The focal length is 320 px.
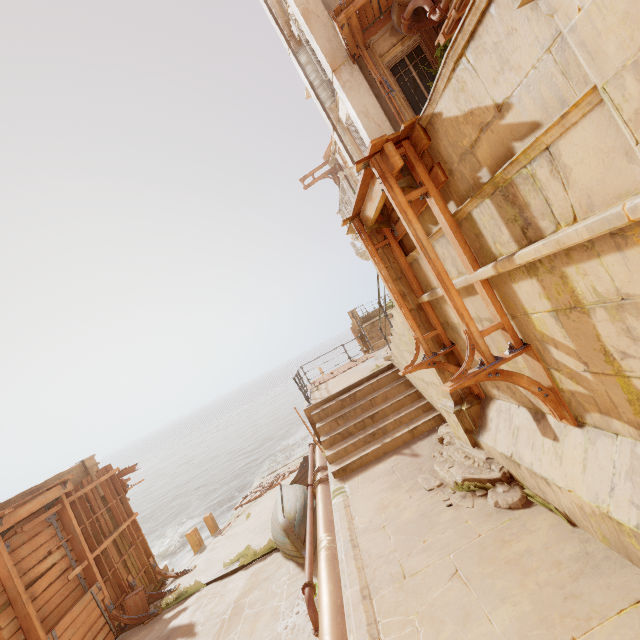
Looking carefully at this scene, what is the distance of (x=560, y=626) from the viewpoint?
2.64 m

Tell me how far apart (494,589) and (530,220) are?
3552 millimetres

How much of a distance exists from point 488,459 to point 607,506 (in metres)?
2.03

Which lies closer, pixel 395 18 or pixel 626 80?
pixel 626 80

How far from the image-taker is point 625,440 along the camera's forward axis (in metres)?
2.76

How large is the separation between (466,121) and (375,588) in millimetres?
5183

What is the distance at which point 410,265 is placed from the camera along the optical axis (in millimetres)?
5273

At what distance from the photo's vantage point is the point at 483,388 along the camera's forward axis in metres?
4.94

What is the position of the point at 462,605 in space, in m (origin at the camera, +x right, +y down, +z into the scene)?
(1.43, 2.86, 3.21)

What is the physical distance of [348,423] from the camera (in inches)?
340

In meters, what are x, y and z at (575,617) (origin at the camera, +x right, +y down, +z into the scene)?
(2.12, 2.46, 2.65)

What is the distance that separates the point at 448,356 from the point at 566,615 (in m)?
3.20

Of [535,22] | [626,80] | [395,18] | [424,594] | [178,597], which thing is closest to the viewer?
[626,80]

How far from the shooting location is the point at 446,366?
5.11 m

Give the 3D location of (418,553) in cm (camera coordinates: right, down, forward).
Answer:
(127, 300, 412)

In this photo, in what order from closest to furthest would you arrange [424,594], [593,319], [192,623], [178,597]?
1. [593,319]
2. [424,594]
3. [192,623]
4. [178,597]

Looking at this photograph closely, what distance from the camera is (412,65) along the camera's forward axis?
9.34m

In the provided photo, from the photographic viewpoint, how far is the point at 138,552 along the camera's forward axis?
11.8 metres

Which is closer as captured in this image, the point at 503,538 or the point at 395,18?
the point at 503,538

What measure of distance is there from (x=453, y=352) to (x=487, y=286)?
211cm

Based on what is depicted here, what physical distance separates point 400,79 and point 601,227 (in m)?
10.0

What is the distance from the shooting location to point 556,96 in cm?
201
